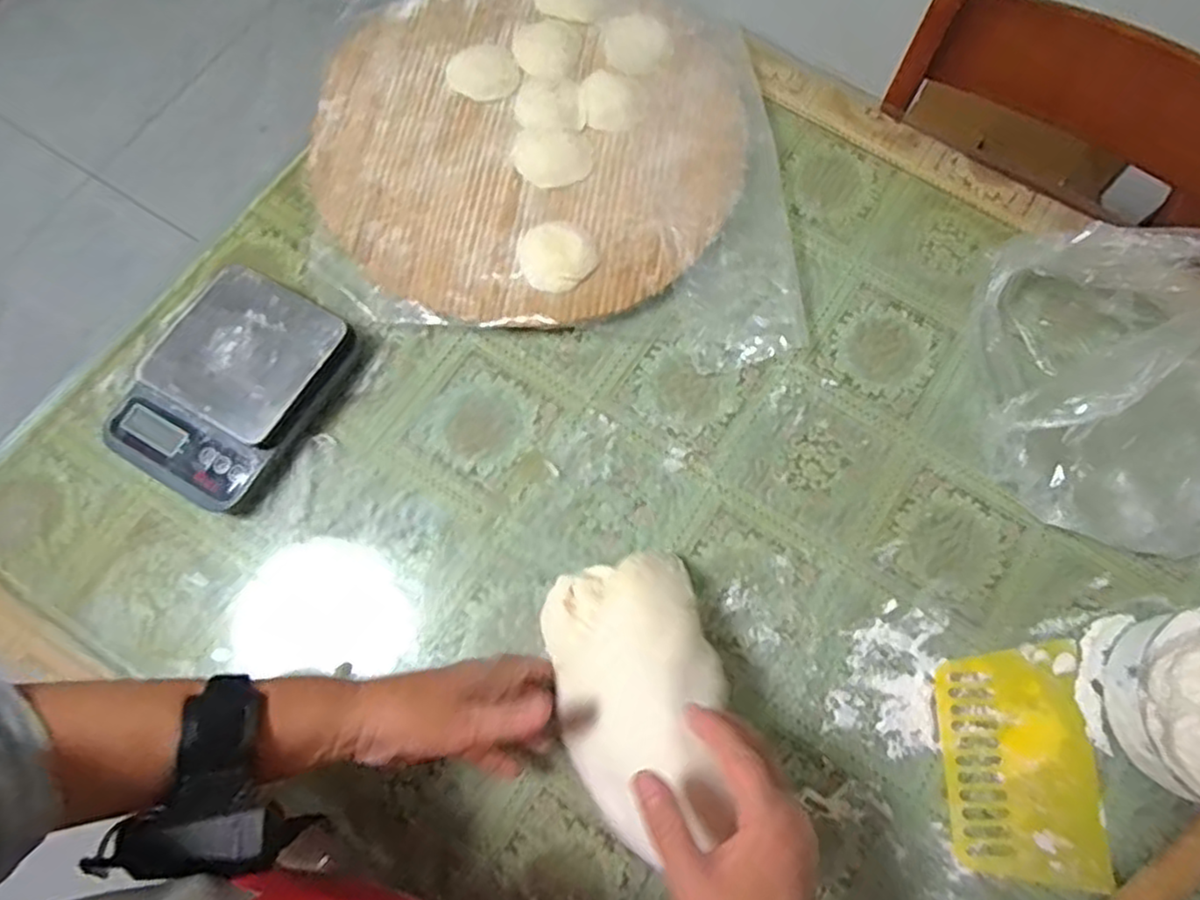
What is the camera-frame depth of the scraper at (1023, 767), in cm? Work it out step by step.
Edges: (1000, 649), (1037, 885)
Actual span across the line of sight ≈ 18.0 cm
Span in pixels = sqrt((1037 - 1000)^2 + (885 - 649)^2) = 239 px
Focal length ≈ 700 px
Depth = focal length * actual span / span in pixels = 700 * 18.0 / 239 = 52.7 cm
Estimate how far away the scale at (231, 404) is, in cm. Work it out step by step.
Edges: (301, 294), (160, 481)
Actual span across the line of sight ≈ 19.4 cm
Span in pixels = sqrt((301 - 160)^2 + (481 - 294)^2) = 234 px
Depth = focal length * actual span / span in pixels = 700 * 19.4 / 234 = 58.0 cm
